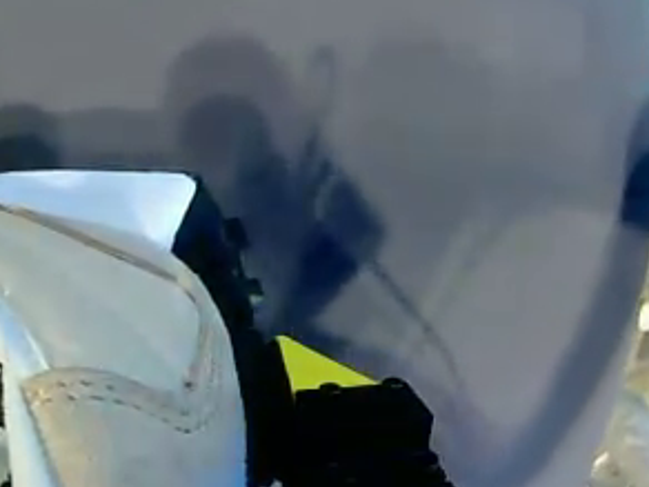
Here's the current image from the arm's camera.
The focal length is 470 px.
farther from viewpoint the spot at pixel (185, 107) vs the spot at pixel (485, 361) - the spot at pixel (485, 361)
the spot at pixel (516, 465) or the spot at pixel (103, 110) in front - the spot at pixel (103, 110)
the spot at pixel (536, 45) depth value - 15.6 inches
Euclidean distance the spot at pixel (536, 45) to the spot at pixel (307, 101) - 9.4 inches
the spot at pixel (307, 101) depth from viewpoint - 14.3 inches
